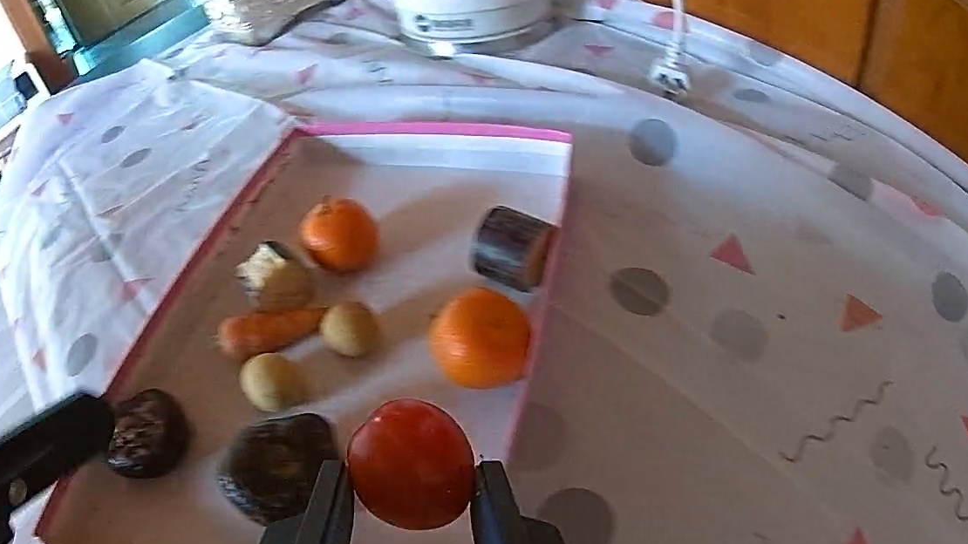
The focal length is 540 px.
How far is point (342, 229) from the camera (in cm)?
26.4
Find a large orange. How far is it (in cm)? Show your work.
Pixel: (477, 340)
Endpoints: (429, 338), (529, 338)
Apparent size = 529 - 429 = 100 px
Real size ≈ 4.0 cm
Distance from the camera = focal length × real size / apparent size = 540 × 4.0 / 100 = 21.6 cm
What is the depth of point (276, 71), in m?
0.489
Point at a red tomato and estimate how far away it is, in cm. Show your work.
Pixel: (410, 458)
Endpoints: (369, 510), (456, 423)
Apparent size = √((456 - 369)² + (510 - 423)²) = 123 px
Real size ≈ 2.8 cm
Distance from the camera = focal length × real size / apparent size = 540 × 2.8 / 123 = 12.3 cm
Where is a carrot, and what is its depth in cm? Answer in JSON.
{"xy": [259, 332], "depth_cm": 25.1}
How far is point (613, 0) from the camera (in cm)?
40.2
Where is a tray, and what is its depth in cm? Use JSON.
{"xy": [143, 540], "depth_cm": 21.3}
